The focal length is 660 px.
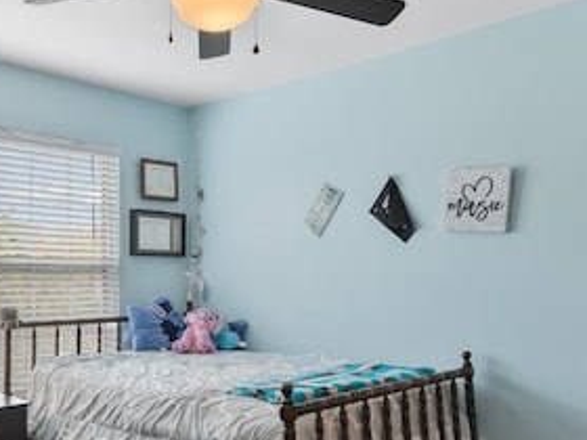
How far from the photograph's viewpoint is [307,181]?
13.0 ft

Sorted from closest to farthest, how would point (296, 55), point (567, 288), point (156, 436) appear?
1. point (156, 436)
2. point (567, 288)
3. point (296, 55)

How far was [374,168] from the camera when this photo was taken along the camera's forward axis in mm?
3700

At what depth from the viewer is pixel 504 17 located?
10.9 feet

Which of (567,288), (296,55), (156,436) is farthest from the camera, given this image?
(296,55)

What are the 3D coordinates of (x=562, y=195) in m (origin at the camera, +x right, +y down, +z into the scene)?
(1.12, -0.08, 3.13)

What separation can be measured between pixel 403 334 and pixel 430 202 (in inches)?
26.6

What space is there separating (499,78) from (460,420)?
1561 millimetres

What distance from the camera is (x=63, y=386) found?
9.94ft

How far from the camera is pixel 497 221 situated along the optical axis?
325cm

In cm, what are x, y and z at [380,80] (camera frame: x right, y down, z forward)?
(42, -71, 372)

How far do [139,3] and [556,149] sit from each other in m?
1.89

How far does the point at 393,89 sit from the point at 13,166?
2.07 m

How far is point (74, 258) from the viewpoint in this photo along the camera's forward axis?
3827 millimetres

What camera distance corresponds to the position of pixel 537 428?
3.09m

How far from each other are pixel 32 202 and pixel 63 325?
737 mm

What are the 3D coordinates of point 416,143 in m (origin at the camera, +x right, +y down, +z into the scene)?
(0.58, -0.37, 3.57)

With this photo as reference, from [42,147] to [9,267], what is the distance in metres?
0.72

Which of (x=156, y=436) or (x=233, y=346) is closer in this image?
(x=156, y=436)

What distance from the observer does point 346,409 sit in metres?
2.42

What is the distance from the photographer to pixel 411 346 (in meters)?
3.48

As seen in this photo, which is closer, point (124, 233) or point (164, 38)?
point (164, 38)

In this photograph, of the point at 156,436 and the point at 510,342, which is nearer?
the point at 156,436
